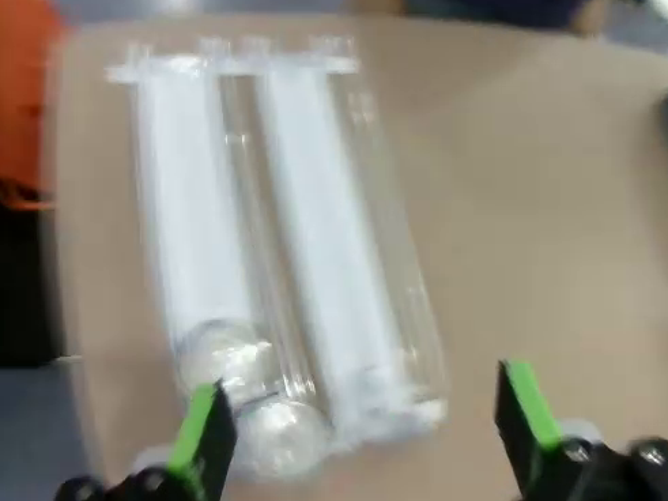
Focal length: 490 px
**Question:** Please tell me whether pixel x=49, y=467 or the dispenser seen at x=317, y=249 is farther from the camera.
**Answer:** Pixel x=49, y=467.

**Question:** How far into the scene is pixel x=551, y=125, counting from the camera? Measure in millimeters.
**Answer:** Roughly 567 millimeters.

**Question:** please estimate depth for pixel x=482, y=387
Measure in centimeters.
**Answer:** Roughly 44.6 centimeters.

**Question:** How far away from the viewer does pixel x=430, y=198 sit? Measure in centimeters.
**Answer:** Roughly 48.7 centimeters.

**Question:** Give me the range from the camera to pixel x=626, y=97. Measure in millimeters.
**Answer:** Roughly 640 millimeters.

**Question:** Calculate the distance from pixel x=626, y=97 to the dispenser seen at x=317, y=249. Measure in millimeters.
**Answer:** Roughly 558 millimeters.

